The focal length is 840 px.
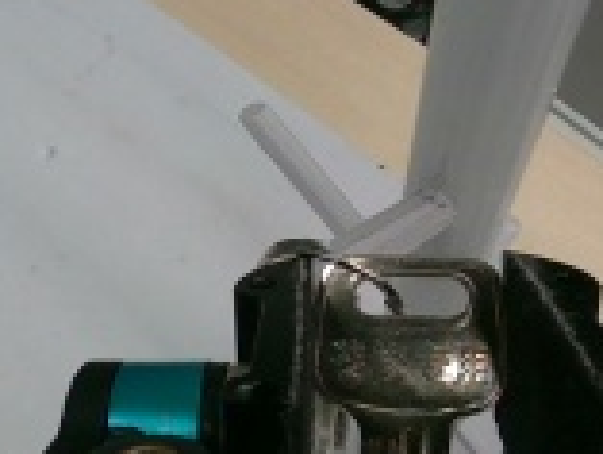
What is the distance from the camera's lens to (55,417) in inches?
12.68

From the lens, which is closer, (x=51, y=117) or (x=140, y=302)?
(x=140, y=302)

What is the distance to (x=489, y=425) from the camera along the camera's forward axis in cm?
30.3

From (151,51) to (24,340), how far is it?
0.510 feet

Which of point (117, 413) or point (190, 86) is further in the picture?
point (190, 86)

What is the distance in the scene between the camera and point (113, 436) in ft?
0.26

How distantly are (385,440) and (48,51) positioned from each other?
0.37m

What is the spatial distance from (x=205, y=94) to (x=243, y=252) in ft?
0.28

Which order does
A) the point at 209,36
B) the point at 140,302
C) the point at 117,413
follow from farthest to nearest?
the point at 209,36 > the point at 140,302 > the point at 117,413

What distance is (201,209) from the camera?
1.209ft

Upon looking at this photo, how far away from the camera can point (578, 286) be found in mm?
95

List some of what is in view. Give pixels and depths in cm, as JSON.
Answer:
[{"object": "key", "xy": [401, 386], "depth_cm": 9.0}]

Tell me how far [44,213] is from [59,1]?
12.4 cm

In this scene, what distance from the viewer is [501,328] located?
10.3cm

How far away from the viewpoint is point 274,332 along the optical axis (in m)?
0.09

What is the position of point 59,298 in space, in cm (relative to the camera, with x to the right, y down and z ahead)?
(-10.0, 3.0, 34.8)

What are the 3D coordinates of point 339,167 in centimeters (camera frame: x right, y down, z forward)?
(1.7, -2.6, 37.7)

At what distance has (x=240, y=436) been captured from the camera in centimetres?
7.5
